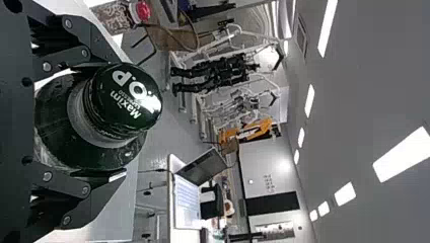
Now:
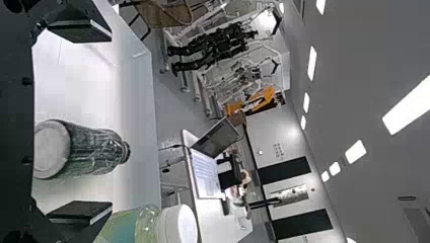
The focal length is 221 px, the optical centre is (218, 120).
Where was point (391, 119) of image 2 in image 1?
[381, 167]
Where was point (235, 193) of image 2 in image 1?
[216, 225]
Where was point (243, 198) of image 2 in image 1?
[224, 231]
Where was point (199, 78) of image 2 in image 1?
[198, 101]
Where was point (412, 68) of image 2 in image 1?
[403, 119]
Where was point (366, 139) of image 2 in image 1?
[356, 182]
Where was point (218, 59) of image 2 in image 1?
[219, 85]
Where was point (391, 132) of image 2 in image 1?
[381, 179]
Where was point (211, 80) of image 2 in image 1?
[209, 104]
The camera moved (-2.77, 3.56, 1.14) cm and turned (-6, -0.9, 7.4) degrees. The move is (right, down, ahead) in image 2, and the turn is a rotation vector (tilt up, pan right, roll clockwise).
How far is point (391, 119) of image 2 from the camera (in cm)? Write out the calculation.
In image 1: (381, 167)
Lens distortion: small
Without the rotation = (381, 167) rotated by (6, 0.9, -7.4) degrees = (388, 122)
Disparity in x = 388 - 391 = -3 px, too small to triangulate
Estimated depth: about 279.9 cm
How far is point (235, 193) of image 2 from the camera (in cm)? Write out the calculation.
In image 1: (216, 225)
Lens distortion: small
Without the rotation = (216, 225) rotated by (6, 0.9, -7.4) degrees = (231, 197)
Disparity in x = 231 - 235 = -4 px, too small to triangulate
Estimated depth: about 162.3 cm
